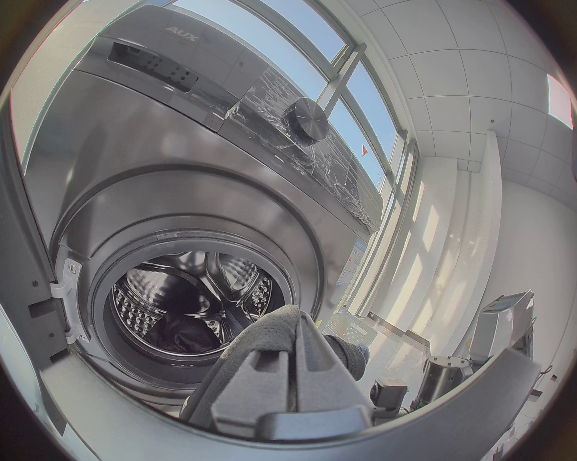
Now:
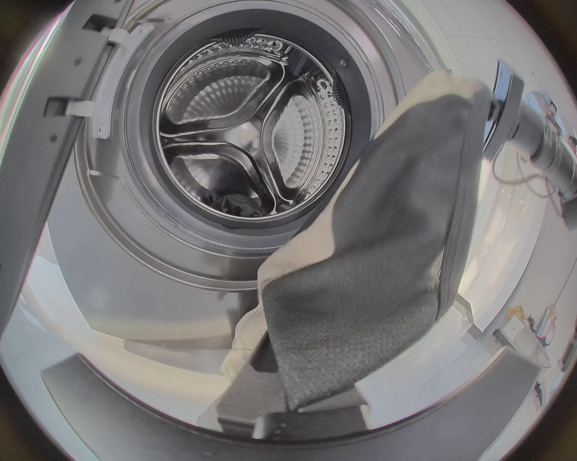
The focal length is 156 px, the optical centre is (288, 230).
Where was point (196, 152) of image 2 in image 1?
[148, 270]
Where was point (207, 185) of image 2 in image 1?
[160, 296]
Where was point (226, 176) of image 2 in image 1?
[176, 289]
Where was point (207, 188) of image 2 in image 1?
[160, 297]
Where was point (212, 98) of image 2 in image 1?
hidden
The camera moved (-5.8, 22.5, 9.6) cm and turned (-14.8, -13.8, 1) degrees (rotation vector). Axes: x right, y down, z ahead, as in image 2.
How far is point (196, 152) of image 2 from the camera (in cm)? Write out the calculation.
In image 1: (148, 270)
Lens distortion: too large to triangulate
Estimated depth ≈ 35.3 cm
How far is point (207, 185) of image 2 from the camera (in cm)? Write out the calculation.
In image 1: (160, 296)
Lens distortion: too large to triangulate
Estimated depth ≈ 40.7 cm
